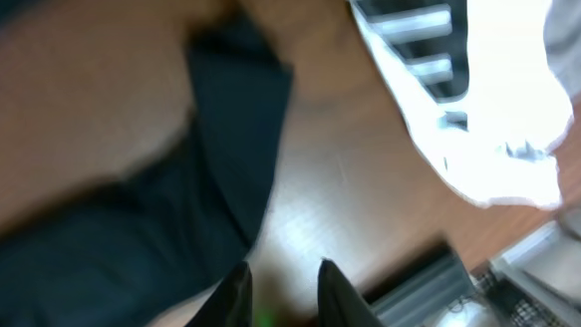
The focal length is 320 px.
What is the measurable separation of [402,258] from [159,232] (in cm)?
21.8

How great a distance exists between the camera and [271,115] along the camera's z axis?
0.761 feet

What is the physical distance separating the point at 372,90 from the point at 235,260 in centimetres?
17.3

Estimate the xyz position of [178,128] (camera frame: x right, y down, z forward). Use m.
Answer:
(-0.077, -0.024, 0.221)

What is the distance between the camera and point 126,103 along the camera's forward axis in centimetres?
20.8

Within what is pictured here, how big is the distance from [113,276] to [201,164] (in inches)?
4.50

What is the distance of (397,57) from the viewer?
0.211 m

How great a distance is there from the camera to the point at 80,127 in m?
0.207

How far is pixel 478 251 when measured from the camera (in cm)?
32.6

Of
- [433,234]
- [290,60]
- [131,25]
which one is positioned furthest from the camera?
[433,234]

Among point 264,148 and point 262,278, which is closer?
point 264,148

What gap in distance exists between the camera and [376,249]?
0.970 feet

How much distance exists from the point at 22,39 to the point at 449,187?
0.331 meters

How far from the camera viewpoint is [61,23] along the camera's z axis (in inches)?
7.34

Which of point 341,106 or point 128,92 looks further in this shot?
point 341,106

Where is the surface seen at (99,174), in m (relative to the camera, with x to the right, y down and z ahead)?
(-0.133, 0.008, 0.220)

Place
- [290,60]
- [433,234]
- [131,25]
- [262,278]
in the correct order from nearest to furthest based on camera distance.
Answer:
[131,25]
[290,60]
[262,278]
[433,234]

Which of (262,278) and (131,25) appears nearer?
(131,25)

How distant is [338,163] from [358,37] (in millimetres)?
93

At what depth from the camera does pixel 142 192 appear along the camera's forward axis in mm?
231

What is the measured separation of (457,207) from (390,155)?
0.095m

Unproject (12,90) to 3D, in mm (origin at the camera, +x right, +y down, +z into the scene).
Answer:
(-169, -45, 192)

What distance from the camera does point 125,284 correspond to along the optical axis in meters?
0.250
